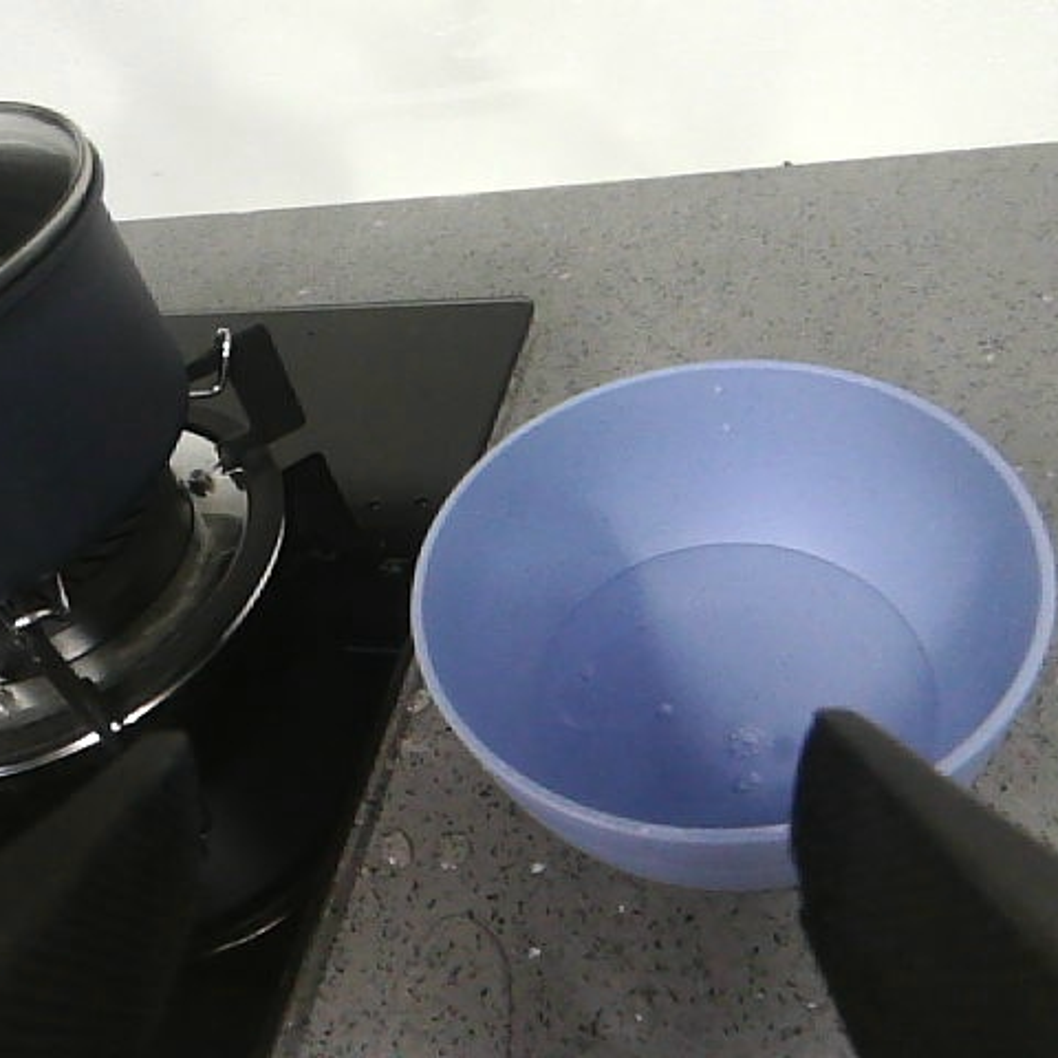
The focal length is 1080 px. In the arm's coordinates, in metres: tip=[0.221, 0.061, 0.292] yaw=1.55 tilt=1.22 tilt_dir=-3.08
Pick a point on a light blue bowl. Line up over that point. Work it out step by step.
Light blue bowl: at (710, 552)
Where the gripper would land: below the image
Error right in the image ≈ 0.034 m
Error up in the image ≈ 0.171 m
Image right, in the arm's axes = (cos(yaw), sin(yaw)) = (cos(1.55), sin(1.55)) = (0.021, 1.000)
Image up, in the arm's axes = (-sin(yaw), cos(yaw)) = (-1.000, 0.021)
Move = error right × image right + error up × image up = 0.034 × (0.021, 1.000) + 0.171 × (-1.000, 0.021) = (-0.170, 0.038) m
Goal = tip + move = (0.221, 0.061) + (-0.170, 0.038) = (0.051, 0.099) m
Length of the move = √((-0.170)² + 0.038²) = 0.174 m
Lined up before the move (within 0.02 m)? 0.174 ≥ 0.02, so no
